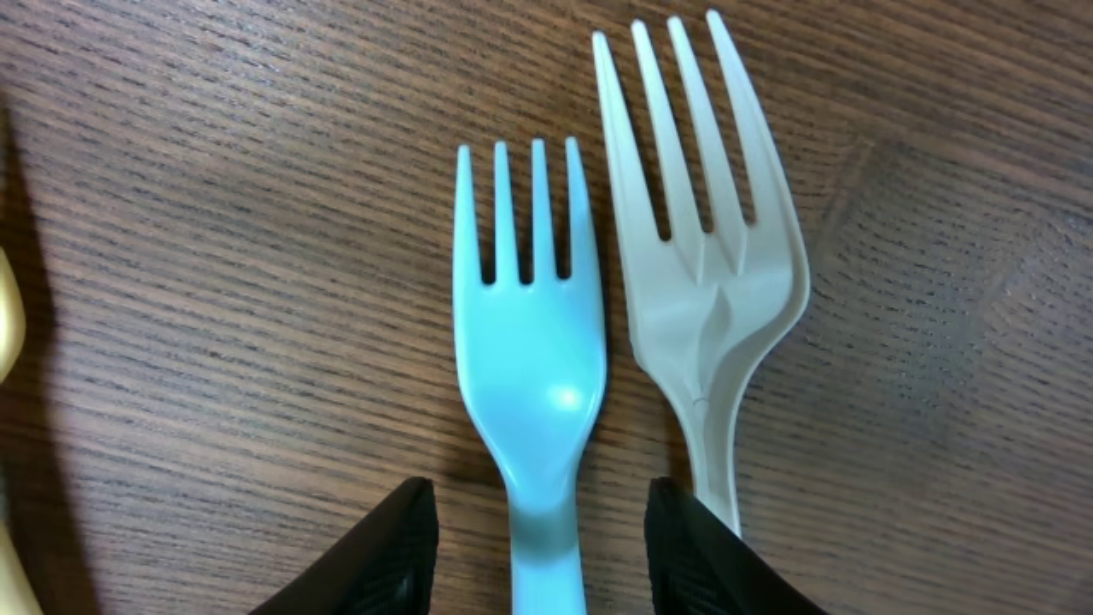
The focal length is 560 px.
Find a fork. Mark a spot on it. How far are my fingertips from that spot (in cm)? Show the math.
Where the fingertips would meet: pixel (542, 505), depth ≈ 9.5 cm
Fork: pixel (714, 282), depth ≈ 8.9 cm
Ahead = object depth - fingertip depth = 8.9 - 9.5 = -0.6 cm
Right of the fingertips ≈ 2.8 cm
Down from the fingertips ≈ -3.8 cm
Straight-line distance = sqrt(ahead^2 + right^2 + down^2) = sqrt((-0.6)^2 + 2.8^2 + (-3.8)^2) = 4.8 cm
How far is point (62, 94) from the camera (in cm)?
8.3
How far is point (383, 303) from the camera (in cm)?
9.6
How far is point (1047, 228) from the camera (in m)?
0.101
